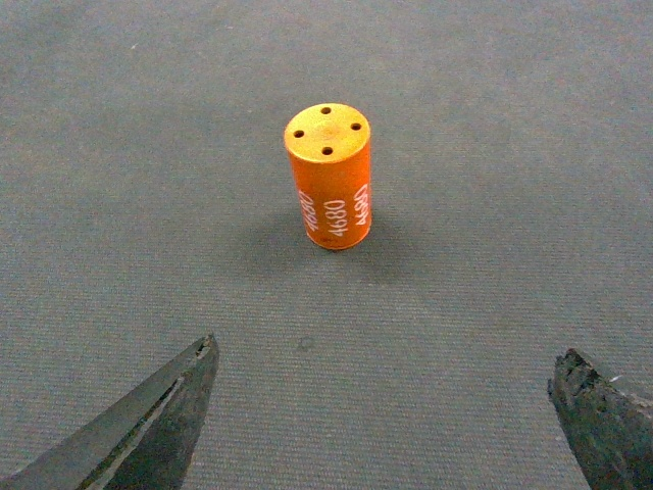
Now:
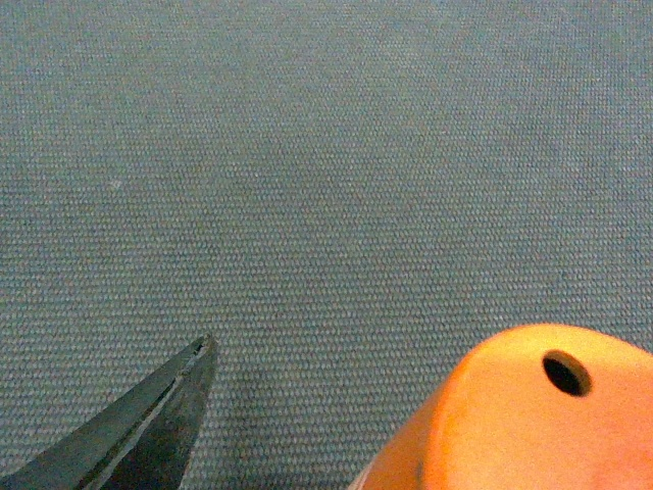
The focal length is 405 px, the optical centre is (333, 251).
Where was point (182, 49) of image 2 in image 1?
[274, 66]
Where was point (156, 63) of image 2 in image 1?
[264, 71]
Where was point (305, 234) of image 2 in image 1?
hidden
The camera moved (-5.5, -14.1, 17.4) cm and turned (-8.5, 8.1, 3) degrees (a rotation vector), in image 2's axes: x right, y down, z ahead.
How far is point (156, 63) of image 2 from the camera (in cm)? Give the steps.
Match in image 1: (264, 71)
Lens distortion: small
Corrected for the turn = (264, 71) rotated by (8.5, -8.1, -3) degrees = (182, -10)
Shift in y = -10 - 63 = -73 px
Pixels from centre = -10 - 251 = -261 px
Depth = (focal length * move down - pixels from centre * move ahead) / shift = (405 * (-14.1) - (-261) * 17.4) / (-73) = (-5710.5 - (-4541.4)) / (-73) = -1169.1 / (-73) = 16.0 cm
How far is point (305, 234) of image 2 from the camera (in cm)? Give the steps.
Match in image 1: hidden, so can't triangulate
Estimated depth ≈ 12.5 cm
